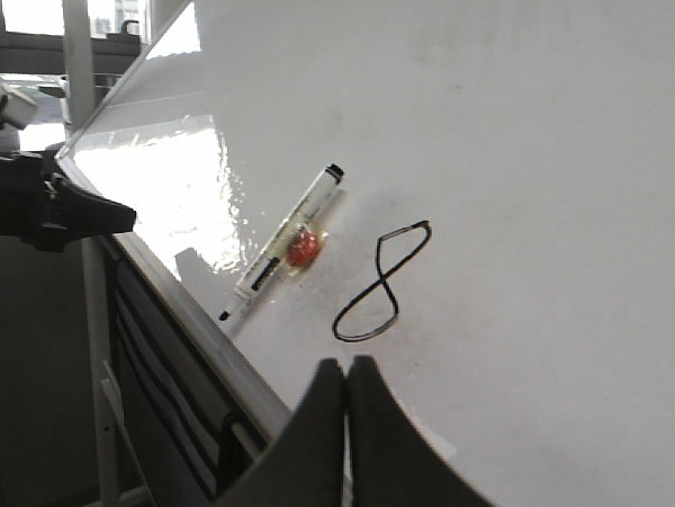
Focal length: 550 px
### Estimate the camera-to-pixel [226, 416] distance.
About 41.4 centimeters.

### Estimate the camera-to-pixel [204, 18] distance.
About 82.6 centimeters.

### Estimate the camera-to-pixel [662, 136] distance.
About 27.8 centimeters.

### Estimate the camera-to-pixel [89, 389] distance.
About 119.9 centimeters.

